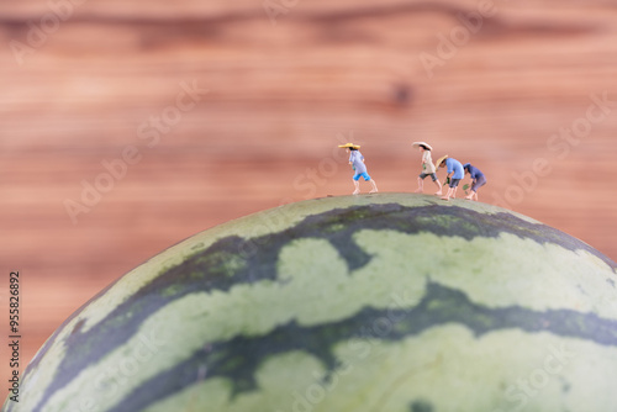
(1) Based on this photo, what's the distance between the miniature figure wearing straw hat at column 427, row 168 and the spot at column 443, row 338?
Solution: About 8.0cm apart.
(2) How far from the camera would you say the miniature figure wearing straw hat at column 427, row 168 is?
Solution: I'd say 29.0cm.
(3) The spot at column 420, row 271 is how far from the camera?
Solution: The depth is 23.8cm.
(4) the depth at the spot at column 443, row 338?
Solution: 22.7cm.
